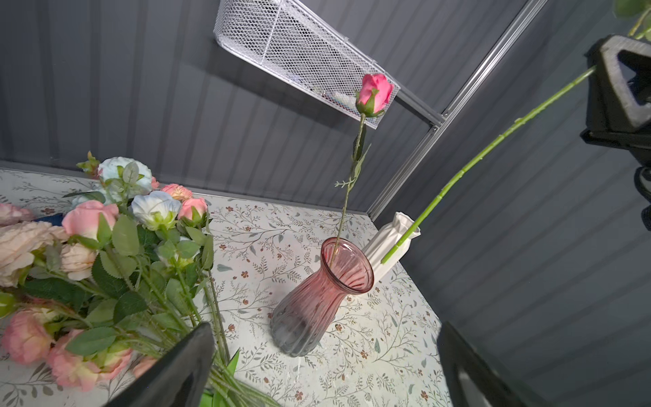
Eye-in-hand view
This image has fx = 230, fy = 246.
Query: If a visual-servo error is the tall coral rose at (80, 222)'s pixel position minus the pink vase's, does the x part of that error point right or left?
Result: left
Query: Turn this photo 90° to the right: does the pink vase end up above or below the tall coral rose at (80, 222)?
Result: below
